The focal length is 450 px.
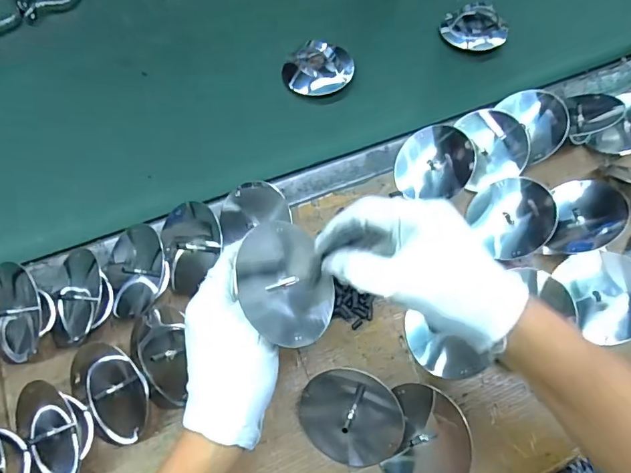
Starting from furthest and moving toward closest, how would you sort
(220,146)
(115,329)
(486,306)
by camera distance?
(220,146) > (115,329) > (486,306)

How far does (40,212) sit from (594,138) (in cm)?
61.6

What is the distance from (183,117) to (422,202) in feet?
1.115

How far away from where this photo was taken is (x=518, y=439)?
388 millimetres

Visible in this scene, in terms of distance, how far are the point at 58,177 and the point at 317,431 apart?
36.3cm

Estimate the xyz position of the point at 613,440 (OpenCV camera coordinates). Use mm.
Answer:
(186, 128, 280)

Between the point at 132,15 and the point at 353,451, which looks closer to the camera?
the point at 353,451

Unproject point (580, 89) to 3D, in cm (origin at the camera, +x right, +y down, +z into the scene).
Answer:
(32.5, -18.0, 54.9)

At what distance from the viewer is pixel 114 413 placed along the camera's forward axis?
0.370m

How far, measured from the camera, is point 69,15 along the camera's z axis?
0.559 metres

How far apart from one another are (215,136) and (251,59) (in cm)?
10.7

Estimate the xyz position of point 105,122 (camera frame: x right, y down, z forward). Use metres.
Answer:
(-0.228, -0.124, 0.488)

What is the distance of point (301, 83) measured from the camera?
0.544 meters

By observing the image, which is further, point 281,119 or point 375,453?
point 281,119

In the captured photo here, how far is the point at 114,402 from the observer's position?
1.216 feet

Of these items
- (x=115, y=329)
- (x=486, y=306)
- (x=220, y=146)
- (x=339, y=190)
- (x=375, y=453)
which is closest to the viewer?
(x=486, y=306)

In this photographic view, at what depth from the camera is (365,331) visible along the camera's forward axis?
1.369 feet

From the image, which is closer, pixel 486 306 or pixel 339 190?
pixel 486 306

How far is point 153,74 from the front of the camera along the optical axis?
1.708 ft

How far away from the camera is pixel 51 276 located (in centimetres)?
41.7

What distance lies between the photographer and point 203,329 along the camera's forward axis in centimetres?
28.1

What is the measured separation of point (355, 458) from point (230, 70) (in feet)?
1.446

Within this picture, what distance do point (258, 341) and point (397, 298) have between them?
9.1 centimetres
